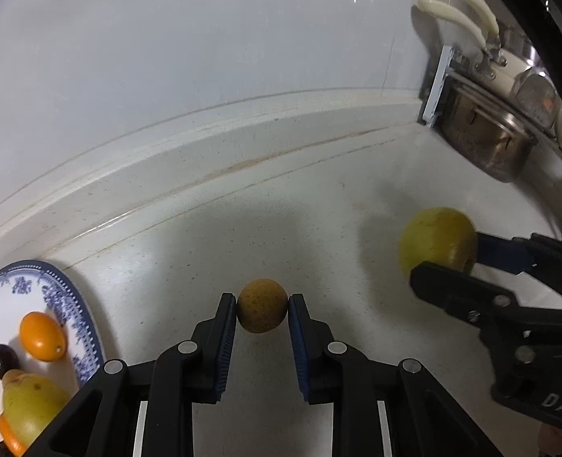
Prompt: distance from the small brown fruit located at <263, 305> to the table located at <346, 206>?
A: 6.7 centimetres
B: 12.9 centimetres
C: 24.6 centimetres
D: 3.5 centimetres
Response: B

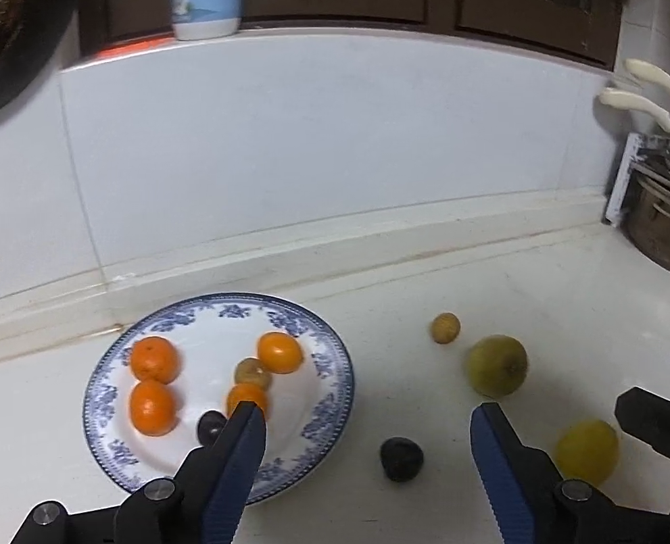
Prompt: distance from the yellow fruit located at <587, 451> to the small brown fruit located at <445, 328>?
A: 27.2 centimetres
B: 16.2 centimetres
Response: B

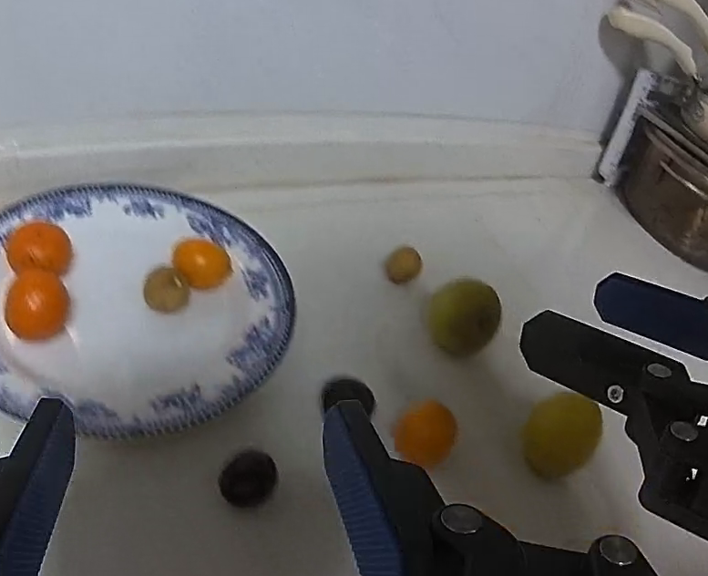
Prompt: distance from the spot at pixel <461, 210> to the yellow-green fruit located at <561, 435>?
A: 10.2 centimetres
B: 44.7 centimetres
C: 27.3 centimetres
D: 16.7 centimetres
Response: C

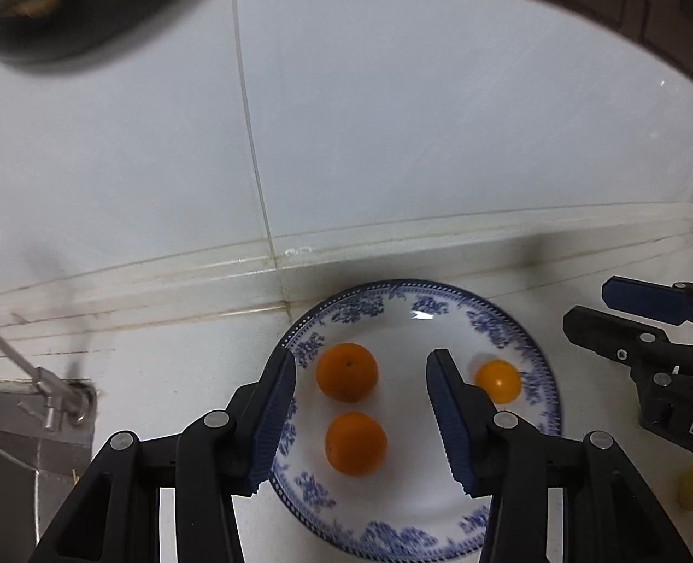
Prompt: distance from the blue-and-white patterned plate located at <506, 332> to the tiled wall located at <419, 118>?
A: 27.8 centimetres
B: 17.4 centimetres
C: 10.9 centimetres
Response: B

